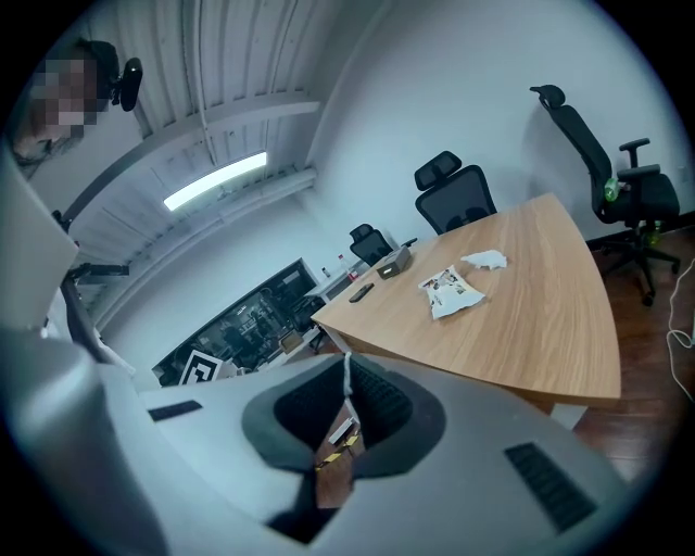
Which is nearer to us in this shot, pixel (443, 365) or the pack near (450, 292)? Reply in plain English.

Looking at pixel (443, 365) and the pack near (450, 292), what sits nearer the lens is pixel (443, 365).

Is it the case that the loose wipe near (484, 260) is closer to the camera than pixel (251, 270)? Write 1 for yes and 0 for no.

1

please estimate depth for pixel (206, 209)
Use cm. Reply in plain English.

Looking through the camera, pixel (206, 209) is about 215.6 centimeters away.

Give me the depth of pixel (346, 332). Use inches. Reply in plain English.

In camera coordinates, pixel (346, 332) has a depth of 22.0 inches.

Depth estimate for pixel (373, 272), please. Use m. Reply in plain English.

The range from the camera to pixel (373, 272) is 1.153 meters.

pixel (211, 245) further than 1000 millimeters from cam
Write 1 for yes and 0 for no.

1

